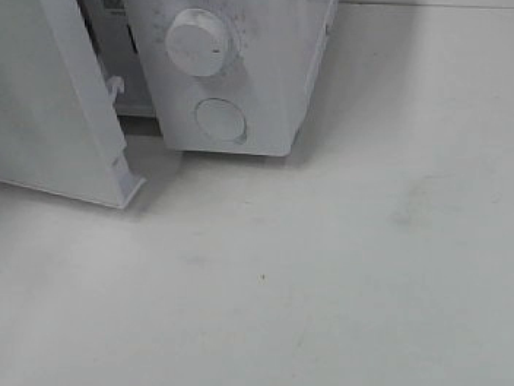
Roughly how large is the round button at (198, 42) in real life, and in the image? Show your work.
Physical span ~ 4.1 cm
Endpoints: (176, 65), (223, 19)
Span in the image = sqrt((223 - 176)**2 + (65 - 19)**2) = 66 px
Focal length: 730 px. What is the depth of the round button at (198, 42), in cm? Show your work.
Depth = focal length * physical span / span in the image = 730 * 4.1 / 66 = 45.3 cm
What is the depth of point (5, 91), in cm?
43.9
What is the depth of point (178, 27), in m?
0.43
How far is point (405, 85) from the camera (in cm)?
59.9
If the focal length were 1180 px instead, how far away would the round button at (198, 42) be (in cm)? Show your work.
Depth = focal length * physical span / span in the image = 1180 * 4.1 / 66 = 73.3 cm
